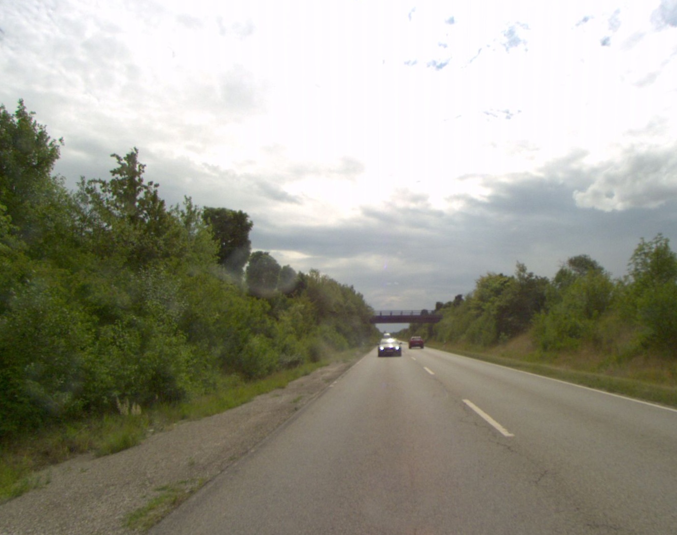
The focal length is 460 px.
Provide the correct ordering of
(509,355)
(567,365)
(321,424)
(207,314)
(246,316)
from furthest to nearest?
(509,355) → (567,365) → (246,316) → (207,314) → (321,424)

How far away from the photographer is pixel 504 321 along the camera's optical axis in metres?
41.3

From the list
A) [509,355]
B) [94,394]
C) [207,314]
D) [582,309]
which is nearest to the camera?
[94,394]

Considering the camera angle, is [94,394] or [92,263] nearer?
[94,394]

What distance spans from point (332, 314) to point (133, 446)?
55688mm

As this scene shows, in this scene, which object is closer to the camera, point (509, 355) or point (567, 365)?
point (567, 365)

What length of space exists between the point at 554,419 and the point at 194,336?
1164 cm

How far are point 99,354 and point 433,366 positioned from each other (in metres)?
16.4

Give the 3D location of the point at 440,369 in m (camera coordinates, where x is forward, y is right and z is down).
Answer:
(21.08, 4.89, 4.84)

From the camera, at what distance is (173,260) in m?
18.6

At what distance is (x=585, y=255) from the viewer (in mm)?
56277

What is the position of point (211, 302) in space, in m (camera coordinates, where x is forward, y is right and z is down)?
(16.83, -4.38, 1.32)

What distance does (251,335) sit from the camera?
66.2ft

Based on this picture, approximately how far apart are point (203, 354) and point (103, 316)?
10.7 ft

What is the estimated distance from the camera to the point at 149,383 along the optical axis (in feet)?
35.6

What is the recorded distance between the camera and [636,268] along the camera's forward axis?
851 inches

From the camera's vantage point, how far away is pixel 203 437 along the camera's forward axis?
8.50m

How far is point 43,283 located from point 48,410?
7.51 ft

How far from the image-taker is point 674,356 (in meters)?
14.6

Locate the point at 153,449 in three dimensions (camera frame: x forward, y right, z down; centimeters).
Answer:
(809, -322, 321)

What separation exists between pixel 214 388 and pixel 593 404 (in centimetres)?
1091

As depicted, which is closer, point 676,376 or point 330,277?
point 676,376

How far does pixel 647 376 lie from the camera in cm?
1403
